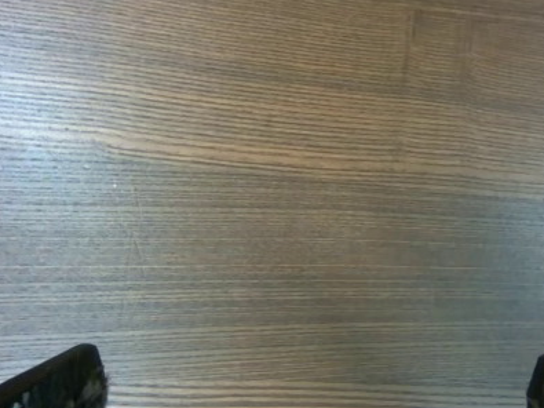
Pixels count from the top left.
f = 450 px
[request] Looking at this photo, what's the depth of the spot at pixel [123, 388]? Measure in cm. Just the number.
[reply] 24.9
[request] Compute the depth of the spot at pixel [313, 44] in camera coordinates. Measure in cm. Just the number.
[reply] 24.7
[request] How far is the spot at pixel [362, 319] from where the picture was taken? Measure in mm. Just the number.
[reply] 258
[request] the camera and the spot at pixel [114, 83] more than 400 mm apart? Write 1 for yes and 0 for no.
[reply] 0
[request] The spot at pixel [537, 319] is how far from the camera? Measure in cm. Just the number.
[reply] 26.7
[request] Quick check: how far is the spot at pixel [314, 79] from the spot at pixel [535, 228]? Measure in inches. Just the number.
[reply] 6.5
